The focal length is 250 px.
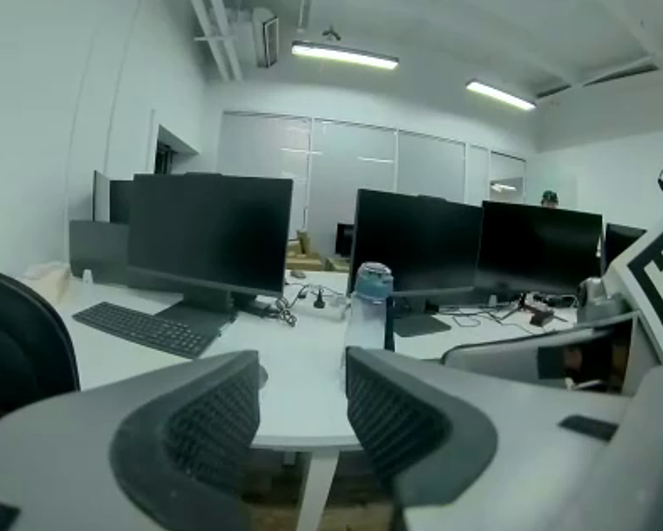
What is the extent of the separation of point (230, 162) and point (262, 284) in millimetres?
2754

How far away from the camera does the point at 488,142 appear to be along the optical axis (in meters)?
3.48

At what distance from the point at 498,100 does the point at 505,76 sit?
1.326 feet

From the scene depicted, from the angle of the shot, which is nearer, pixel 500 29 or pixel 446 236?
pixel 446 236

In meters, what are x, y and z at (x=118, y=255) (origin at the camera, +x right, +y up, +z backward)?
(-0.806, 0.015, -0.779)

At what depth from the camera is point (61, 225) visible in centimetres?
84.6

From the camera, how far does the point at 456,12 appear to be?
6.423 feet

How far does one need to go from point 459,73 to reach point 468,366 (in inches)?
182.41

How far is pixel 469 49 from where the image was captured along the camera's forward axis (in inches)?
102.46

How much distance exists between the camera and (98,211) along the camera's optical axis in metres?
0.79

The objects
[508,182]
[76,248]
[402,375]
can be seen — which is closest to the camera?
[402,375]

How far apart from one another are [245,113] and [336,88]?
1263 millimetres

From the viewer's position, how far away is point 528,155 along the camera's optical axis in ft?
12.12

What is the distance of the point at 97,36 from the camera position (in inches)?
27.03

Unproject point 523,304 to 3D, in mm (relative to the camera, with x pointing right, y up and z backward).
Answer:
(886, -199, -1063)

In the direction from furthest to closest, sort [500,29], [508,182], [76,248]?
[508,182] → [500,29] → [76,248]

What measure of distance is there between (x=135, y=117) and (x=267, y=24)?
1.73 m

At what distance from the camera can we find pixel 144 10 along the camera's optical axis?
96.2cm

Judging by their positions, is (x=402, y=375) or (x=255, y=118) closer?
(x=402, y=375)

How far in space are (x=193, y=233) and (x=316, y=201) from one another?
262.5 cm

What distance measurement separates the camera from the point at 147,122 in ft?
4.82

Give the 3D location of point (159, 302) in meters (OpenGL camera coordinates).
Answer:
(-0.587, -0.145, -0.766)

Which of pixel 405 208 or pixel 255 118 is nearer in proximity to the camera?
pixel 405 208
